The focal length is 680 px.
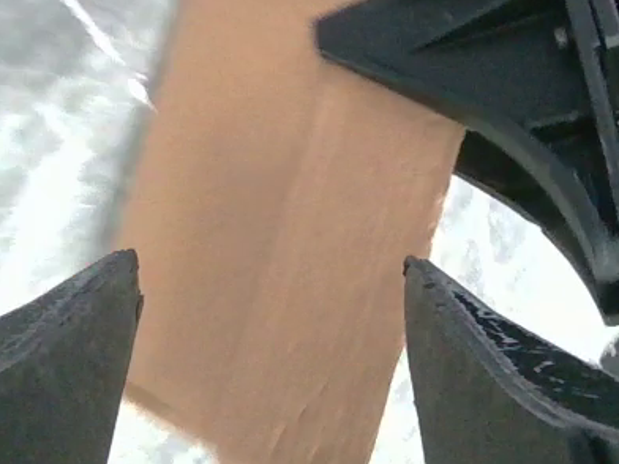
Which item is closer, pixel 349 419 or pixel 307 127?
pixel 349 419

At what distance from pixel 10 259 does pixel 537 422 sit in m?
0.248

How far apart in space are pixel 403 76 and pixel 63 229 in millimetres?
159

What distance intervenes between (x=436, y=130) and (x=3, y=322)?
0.449ft

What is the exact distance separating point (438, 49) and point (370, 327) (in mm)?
83

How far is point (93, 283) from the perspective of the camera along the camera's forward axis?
0.121 metres

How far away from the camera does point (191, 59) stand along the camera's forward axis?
0.261 metres

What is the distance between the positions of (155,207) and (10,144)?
6.6cm

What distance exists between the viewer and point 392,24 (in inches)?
8.08

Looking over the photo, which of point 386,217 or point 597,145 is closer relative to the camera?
point 597,145

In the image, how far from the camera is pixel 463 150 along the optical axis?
0.804ft

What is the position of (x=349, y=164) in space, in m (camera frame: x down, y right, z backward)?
(-0.021, 0.012, -0.209)

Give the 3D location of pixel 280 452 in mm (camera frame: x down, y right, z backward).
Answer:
(65, -9, -205)

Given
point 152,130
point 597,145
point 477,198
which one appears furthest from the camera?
point 477,198

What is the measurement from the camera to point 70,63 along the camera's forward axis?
0.887 feet

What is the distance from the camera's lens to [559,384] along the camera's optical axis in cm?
8.2

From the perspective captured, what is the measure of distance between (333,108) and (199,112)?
6.1 cm

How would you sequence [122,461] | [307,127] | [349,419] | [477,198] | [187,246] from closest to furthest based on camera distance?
[349,419] → [307,127] → [187,246] → [122,461] → [477,198]

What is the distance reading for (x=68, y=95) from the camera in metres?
0.272

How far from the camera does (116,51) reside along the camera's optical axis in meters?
0.278

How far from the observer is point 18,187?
269 mm

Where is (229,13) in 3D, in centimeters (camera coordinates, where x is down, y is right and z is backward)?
(-8.3, -3.0, -25.4)

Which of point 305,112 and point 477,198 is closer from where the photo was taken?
point 305,112
